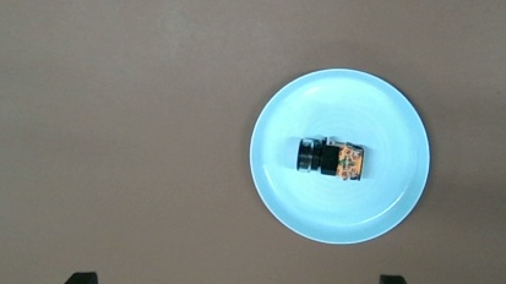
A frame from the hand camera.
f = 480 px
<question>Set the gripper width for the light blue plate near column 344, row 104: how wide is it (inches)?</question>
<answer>7.3</answer>
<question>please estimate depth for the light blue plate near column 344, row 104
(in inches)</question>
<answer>19.7</answer>
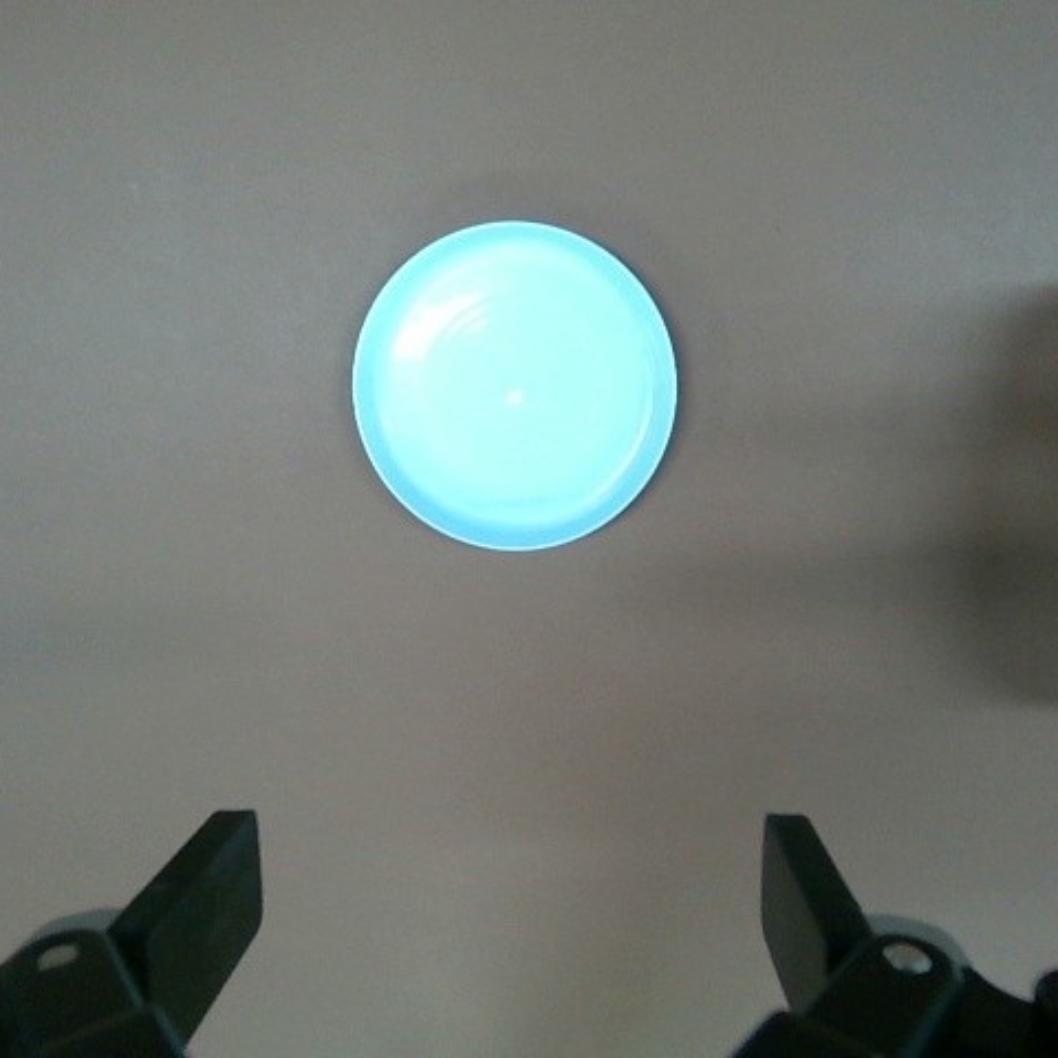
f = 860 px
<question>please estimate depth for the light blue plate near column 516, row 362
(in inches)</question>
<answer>19.5</answer>
